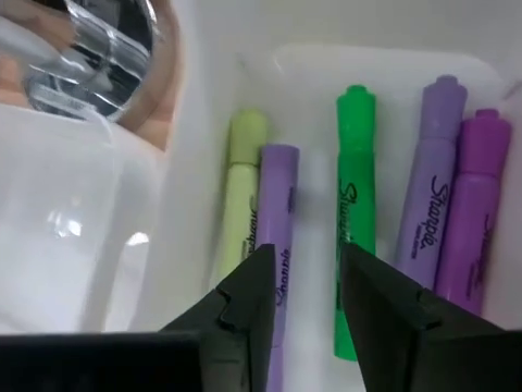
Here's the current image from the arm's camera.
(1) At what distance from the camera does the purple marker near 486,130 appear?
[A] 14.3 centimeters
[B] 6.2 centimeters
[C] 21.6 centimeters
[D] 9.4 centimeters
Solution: [A]
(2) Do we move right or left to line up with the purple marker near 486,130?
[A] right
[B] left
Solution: [A]
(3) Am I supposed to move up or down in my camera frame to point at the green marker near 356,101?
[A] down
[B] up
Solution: [B]
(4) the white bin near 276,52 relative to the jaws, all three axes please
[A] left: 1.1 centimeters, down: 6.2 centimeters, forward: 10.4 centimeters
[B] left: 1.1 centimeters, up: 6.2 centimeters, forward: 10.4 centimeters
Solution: [B]
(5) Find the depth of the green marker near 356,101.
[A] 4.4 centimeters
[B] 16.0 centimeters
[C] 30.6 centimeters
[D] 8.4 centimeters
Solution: [B]
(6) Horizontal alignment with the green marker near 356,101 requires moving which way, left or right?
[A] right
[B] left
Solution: [A]
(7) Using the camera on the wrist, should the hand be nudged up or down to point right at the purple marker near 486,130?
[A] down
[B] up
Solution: [B]
